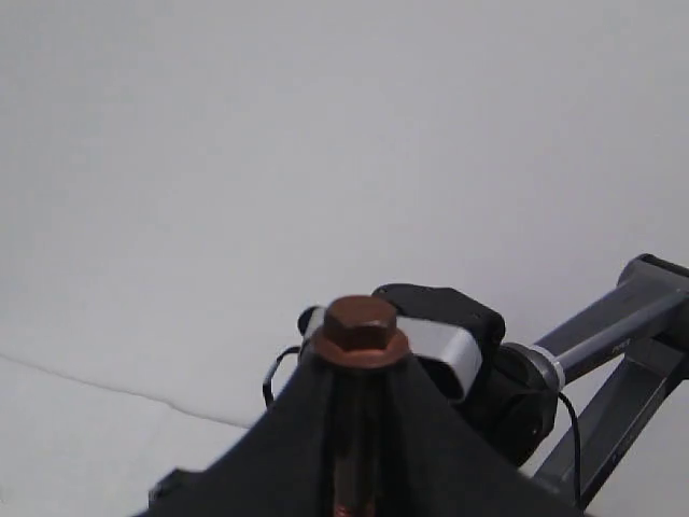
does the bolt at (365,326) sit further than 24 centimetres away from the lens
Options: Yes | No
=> No
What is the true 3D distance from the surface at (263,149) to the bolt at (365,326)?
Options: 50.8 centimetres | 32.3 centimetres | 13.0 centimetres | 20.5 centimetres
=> 50.8 centimetres
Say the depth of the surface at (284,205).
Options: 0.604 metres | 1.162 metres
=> 0.604 metres
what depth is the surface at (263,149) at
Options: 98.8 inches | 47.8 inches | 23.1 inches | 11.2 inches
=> 23.1 inches
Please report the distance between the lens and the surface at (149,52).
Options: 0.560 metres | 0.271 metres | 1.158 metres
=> 0.560 metres
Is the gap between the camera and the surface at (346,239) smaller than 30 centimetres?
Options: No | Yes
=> No
